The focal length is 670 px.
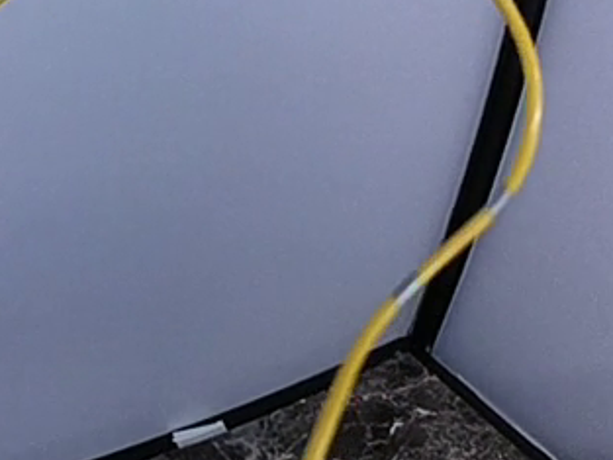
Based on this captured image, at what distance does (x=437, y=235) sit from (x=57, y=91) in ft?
1.859

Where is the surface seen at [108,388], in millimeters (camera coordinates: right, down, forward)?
(-194, 160, 638)

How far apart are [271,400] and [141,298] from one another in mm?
269

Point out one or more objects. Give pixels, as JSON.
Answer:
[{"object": "single yellow cable", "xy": [531, 108]}]

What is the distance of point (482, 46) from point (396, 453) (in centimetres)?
47.7

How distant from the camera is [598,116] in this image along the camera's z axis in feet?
2.318

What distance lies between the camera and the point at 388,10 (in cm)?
61.3

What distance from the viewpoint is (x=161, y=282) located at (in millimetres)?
609

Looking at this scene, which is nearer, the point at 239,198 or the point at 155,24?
the point at 155,24

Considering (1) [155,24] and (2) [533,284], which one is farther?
(2) [533,284]

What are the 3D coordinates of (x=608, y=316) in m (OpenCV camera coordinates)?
(0.360, 0.106, 0.746)

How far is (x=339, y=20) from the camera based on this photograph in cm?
58.3

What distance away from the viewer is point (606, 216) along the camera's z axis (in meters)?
0.724

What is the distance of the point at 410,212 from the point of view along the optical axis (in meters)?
0.812

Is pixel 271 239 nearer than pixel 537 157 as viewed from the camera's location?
Yes

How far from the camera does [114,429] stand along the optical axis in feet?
2.211

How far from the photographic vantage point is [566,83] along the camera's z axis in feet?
2.390

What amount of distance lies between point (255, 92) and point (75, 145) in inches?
6.45
